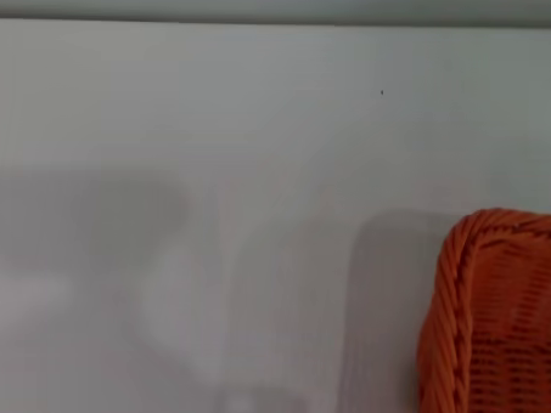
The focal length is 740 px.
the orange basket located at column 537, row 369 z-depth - 39 centimetres
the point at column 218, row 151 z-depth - 41 centimetres
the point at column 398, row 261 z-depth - 41 centimetres
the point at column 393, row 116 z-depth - 45 centimetres
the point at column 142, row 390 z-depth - 35 centimetres
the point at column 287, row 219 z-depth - 40 centimetres
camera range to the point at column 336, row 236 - 41 centimetres
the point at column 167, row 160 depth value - 40 centimetres
